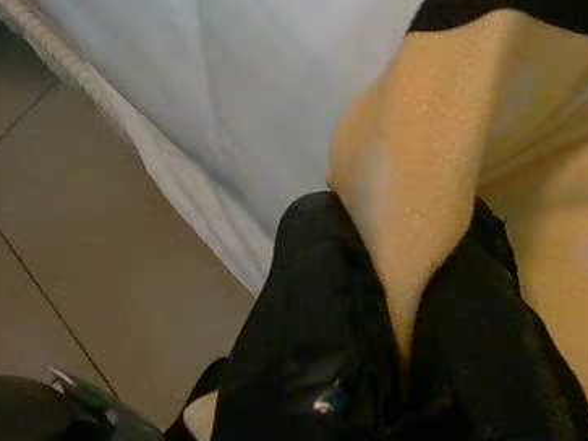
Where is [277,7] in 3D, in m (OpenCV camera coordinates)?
(-0.004, -0.046, 0.139)

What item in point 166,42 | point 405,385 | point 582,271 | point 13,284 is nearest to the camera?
point 405,385

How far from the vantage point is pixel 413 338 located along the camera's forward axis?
66 millimetres

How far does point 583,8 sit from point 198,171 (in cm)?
15.0

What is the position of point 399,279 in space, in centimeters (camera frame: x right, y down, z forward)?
(1.1, 0.6, 6.7)

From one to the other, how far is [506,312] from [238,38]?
0.10m

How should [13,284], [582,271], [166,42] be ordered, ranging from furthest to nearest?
[13,284]
[166,42]
[582,271]

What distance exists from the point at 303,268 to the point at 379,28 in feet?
0.22

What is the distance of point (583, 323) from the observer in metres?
0.09

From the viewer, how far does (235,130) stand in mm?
155

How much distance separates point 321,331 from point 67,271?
852 mm

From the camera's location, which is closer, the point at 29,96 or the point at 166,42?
the point at 166,42

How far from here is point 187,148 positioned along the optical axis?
178 millimetres

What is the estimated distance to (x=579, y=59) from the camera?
0.258 feet

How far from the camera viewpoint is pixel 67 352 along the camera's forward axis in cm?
83.0

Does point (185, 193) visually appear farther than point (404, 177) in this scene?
Yes

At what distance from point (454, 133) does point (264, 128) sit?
0.08 m

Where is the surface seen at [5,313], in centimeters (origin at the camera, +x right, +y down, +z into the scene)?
(-37.1, 11.9, 87.4)

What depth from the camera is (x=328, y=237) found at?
7.1cm

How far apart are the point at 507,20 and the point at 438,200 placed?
22 mm

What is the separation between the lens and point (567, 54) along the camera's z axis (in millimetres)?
77

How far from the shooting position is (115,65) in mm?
189

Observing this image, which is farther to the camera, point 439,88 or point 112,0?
point 112,0
